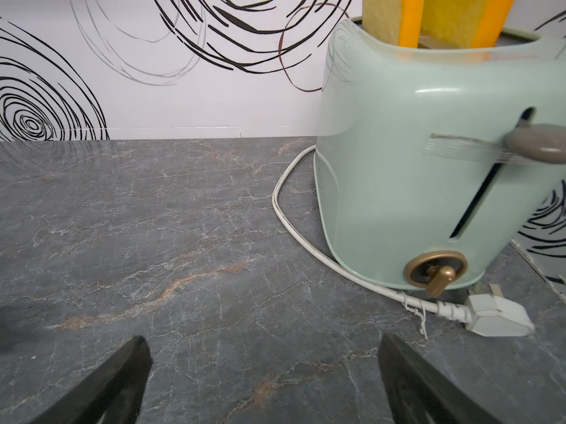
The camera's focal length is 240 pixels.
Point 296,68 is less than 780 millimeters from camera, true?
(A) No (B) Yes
(B) Yes

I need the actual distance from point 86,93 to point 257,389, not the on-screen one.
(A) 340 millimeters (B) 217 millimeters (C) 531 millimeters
(C) 531 millimeters

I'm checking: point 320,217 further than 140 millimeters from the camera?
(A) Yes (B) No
(A) Yes

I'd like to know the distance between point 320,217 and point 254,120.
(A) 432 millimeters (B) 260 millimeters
(B) 260 millimeters

